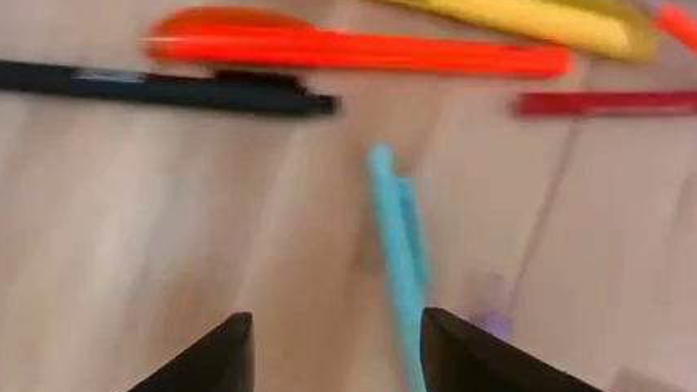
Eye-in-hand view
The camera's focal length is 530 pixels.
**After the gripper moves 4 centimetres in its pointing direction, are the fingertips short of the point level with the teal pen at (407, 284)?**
yes

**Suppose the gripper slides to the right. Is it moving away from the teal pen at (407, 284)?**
no

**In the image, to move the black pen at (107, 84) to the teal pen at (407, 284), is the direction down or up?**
down

